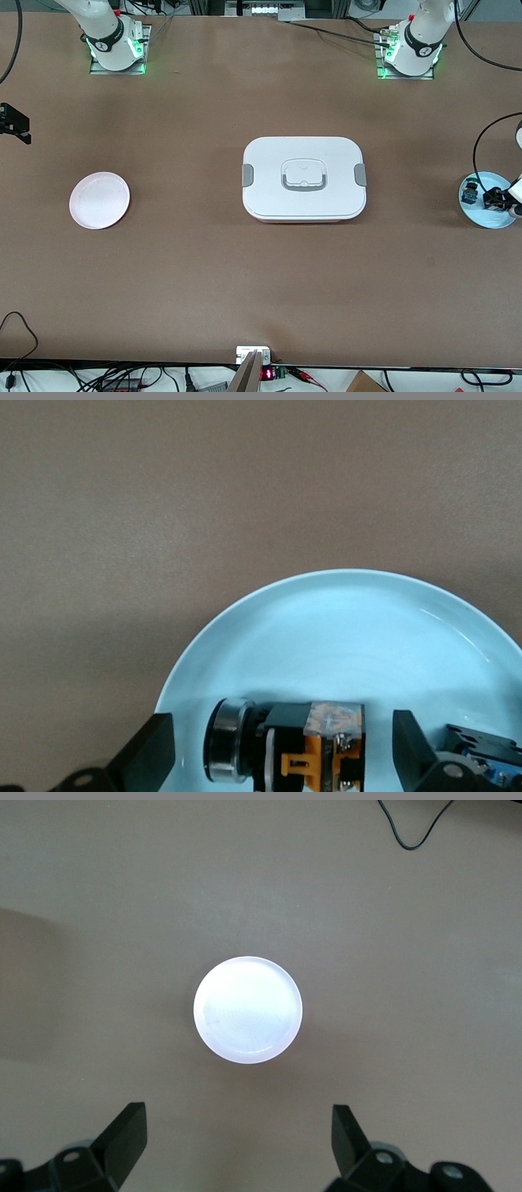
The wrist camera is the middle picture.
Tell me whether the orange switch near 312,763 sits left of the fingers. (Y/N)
N
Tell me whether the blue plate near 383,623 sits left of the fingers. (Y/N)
N
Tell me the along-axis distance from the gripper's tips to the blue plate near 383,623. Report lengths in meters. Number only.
0.014
